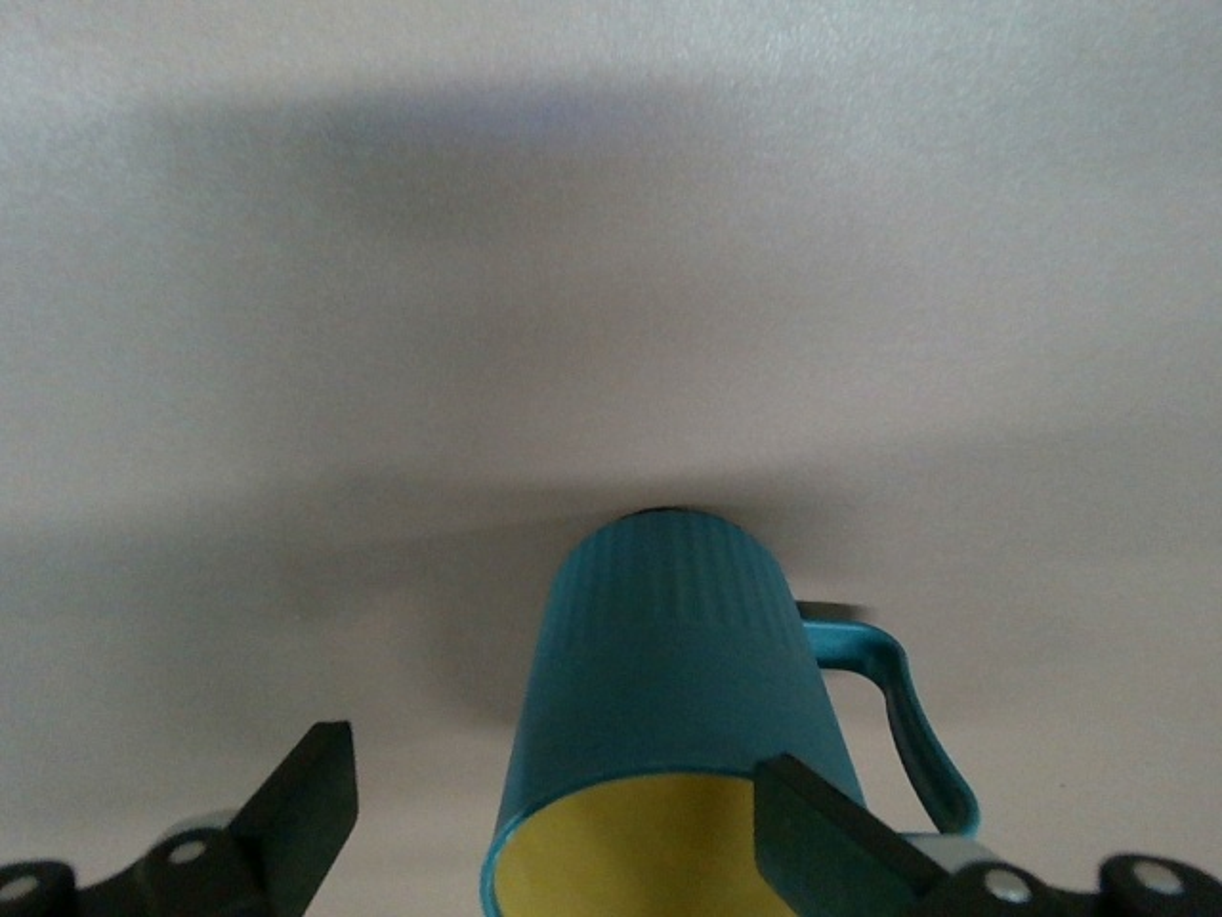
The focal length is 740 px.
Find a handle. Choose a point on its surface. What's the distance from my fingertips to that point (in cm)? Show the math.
Where the fingertips would meet: at (566, 730), depth ~ 16.4 cm
Handle: at (867, 650), depth ~ 22.2 cm
Ahead = object depth - fingertip depth = 22.2 - 16.4 = 5.8 cm
Right of the fingertips ~ 8.7 cm
Down from the fingertips ~ -0.3 cm
Straight-line distance = sqrt(ahead**2 + right**2 + down**2) = sqrt(5.8**2 + 8.7**2 + (-0.3)**2) = 10.5 cm
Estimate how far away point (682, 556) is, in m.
0.19
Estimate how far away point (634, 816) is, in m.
0.17
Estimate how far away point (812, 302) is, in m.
0.18
